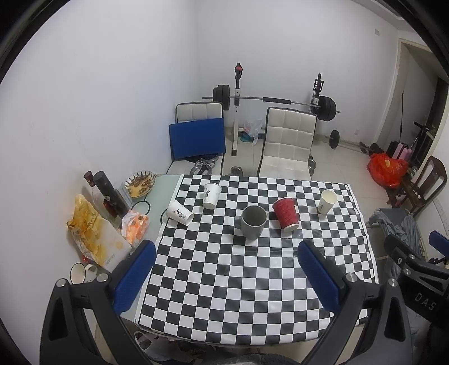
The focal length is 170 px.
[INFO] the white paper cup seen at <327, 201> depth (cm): 59.9
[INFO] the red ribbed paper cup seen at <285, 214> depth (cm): 59.4
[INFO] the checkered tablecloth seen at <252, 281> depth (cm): 50.0
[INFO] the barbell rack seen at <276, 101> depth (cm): 178.0
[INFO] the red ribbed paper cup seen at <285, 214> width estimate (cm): 7.7
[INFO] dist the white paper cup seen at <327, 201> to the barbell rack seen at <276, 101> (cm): 162.1
